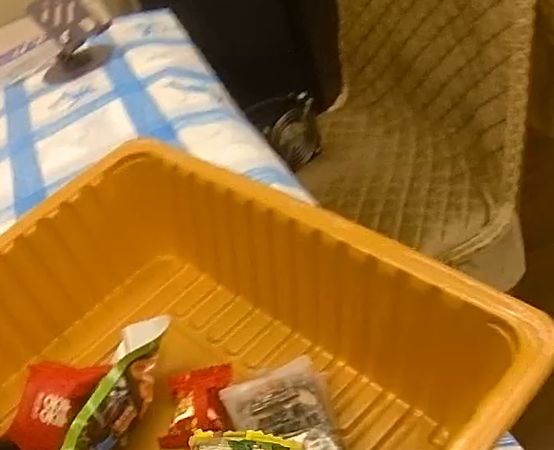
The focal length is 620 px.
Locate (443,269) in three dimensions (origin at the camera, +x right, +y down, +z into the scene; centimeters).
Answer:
(6.3, 1.5, 23.2)

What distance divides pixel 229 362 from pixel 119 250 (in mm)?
114

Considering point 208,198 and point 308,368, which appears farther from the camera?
point 208,198

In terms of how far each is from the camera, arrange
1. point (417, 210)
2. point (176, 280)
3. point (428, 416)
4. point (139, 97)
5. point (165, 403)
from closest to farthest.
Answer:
1. point (428, 416)
2. point (165, 403)
3. point (176, 280)
4. point (139, 97)
5. point (417, 210)

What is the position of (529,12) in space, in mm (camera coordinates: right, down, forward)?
(286, -250, 650)

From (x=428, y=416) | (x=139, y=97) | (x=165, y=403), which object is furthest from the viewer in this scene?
(x=139, y=97)

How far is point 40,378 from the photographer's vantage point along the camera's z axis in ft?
0.944

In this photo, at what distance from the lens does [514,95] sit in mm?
718

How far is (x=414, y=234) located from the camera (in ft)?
2.751

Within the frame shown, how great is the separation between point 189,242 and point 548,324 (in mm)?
213

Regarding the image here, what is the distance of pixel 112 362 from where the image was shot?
0.298 meters

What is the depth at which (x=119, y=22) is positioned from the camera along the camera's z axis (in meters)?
0.753

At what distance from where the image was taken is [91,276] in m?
0.355

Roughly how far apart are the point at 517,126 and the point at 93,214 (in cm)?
57.5

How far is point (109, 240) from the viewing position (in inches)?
14.13

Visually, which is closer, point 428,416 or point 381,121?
point 428,416

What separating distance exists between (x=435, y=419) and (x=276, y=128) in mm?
740

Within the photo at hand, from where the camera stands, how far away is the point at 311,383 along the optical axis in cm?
26.1

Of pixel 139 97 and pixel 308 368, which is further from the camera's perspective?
pixel 139 97

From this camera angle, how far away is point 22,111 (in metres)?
0.628

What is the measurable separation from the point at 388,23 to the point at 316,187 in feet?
0.891

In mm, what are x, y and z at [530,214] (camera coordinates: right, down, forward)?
(589, -40, 1392)

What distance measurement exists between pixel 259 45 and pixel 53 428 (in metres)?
1.028
